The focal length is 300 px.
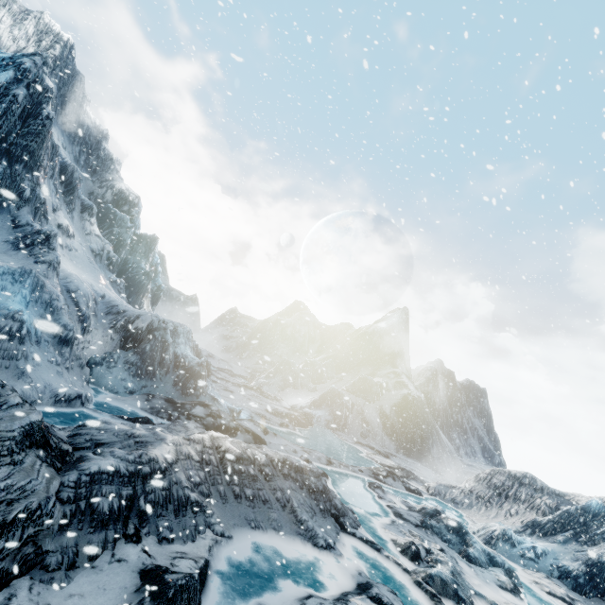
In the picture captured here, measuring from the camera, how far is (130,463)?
26.5 feet

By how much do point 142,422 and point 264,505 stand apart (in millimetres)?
7546

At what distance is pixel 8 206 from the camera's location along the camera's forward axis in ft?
66.3

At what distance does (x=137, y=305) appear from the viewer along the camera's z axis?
3459 centimetres

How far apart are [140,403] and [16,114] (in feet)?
71.2

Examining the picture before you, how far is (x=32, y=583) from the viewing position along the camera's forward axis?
201 inches

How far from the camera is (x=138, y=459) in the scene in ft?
27.3

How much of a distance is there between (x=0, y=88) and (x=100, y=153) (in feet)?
62.6

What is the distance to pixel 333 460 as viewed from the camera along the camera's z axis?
23.5 metres

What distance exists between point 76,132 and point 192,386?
34245 mm

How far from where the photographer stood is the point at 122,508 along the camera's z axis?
714cm

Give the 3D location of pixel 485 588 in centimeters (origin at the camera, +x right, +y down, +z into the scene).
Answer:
(767, 1199, 1268)

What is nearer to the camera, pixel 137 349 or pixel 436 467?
pixel 137 349

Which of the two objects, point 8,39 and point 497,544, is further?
point 8,39

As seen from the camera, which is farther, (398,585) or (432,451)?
(432,451)

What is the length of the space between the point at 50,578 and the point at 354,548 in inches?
400

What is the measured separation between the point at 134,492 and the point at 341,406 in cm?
4303

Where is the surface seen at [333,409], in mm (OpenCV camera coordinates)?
(4812, 16803, 47375)

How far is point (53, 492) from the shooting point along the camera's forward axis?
6312 millimetres

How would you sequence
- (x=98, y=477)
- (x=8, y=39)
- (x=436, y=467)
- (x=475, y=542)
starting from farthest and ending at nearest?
(x=436, y=467)
(x=8, y=39)
(x=475, y=542)
(x=98, y=477)

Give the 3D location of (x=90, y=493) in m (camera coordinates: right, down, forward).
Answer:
(-4.79, 4.32, 6.83)

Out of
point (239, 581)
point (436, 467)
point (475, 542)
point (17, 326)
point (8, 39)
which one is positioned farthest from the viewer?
point (436, 467)

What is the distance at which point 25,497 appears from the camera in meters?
5.72
